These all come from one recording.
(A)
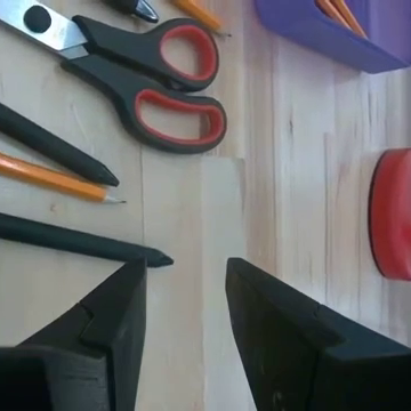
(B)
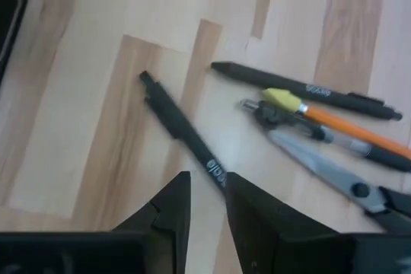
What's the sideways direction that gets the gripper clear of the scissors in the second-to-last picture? right
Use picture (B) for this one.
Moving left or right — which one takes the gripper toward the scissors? right
